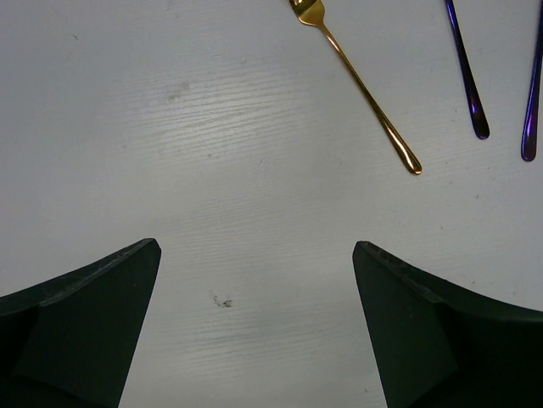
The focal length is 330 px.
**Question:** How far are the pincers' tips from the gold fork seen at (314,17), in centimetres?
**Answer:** 22.4

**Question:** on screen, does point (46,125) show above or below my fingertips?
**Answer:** above

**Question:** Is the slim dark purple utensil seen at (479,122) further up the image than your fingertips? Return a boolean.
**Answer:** true

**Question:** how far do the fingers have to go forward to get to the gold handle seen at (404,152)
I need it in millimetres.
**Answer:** 132

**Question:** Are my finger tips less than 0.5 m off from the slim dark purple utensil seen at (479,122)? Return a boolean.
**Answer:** true

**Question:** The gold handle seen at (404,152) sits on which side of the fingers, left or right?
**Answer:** right

